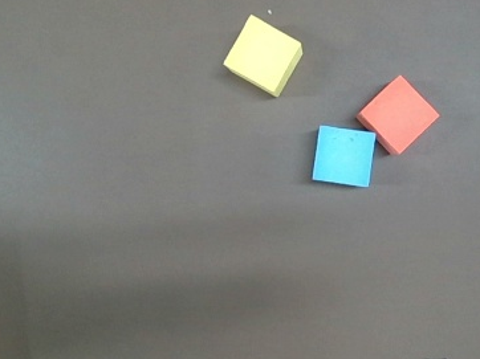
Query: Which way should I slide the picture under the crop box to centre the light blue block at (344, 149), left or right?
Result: left
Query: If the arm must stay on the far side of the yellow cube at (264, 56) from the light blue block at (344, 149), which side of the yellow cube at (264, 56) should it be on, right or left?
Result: left
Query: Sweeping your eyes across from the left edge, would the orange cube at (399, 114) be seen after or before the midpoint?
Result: after
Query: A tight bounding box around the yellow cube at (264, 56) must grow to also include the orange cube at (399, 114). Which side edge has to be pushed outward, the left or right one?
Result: right
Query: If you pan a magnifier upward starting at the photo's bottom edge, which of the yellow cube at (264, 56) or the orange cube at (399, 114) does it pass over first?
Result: the orange cube
